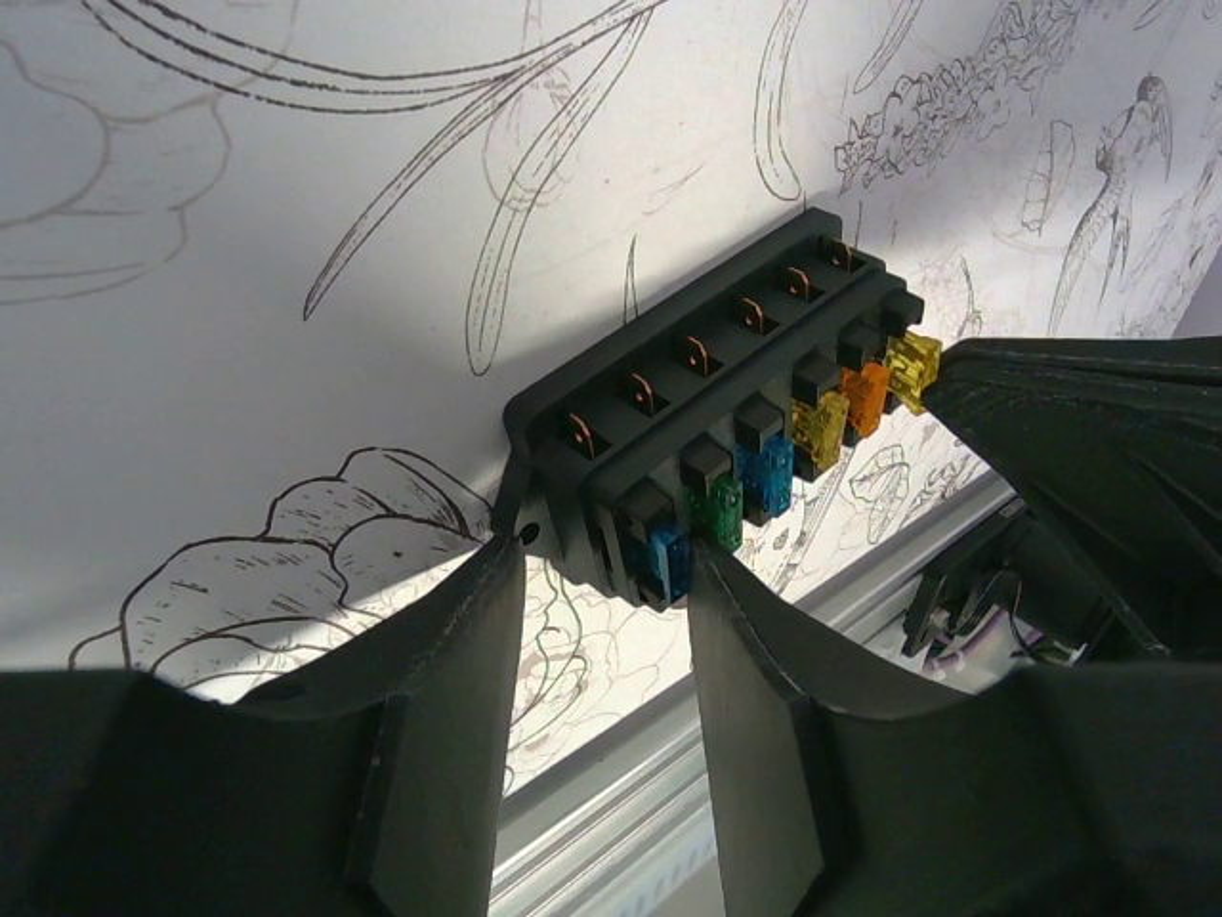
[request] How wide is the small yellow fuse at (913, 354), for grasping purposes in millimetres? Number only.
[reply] 11
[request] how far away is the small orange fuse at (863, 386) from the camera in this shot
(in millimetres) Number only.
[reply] 165
